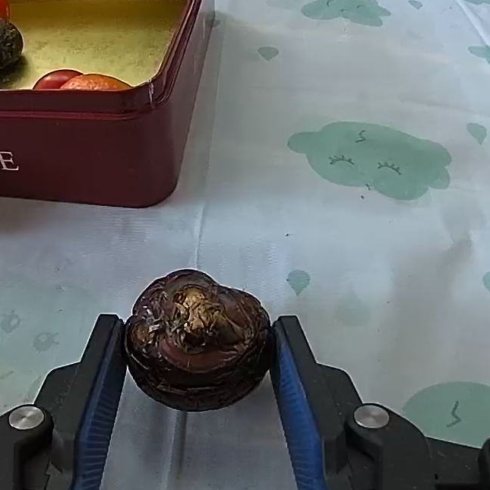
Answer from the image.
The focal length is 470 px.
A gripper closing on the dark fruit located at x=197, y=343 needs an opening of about four centimetres.
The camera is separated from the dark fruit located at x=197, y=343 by ten centimetres.
